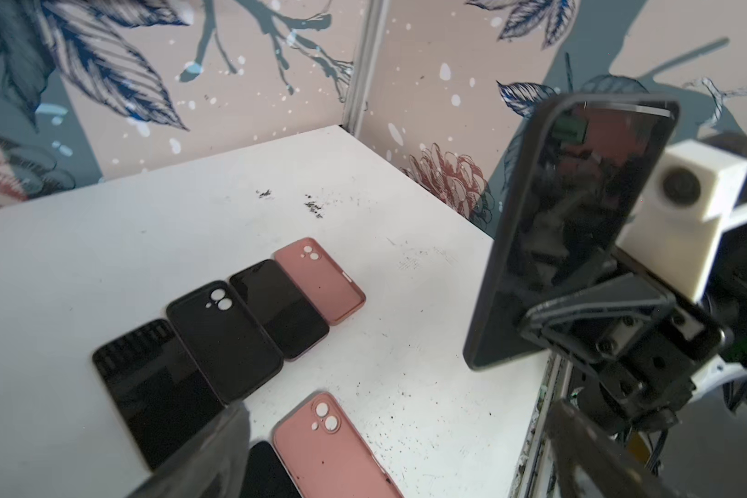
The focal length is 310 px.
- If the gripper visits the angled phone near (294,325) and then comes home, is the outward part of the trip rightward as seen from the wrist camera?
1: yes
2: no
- 2: no
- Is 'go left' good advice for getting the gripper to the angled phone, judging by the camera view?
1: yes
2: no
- 1: yes
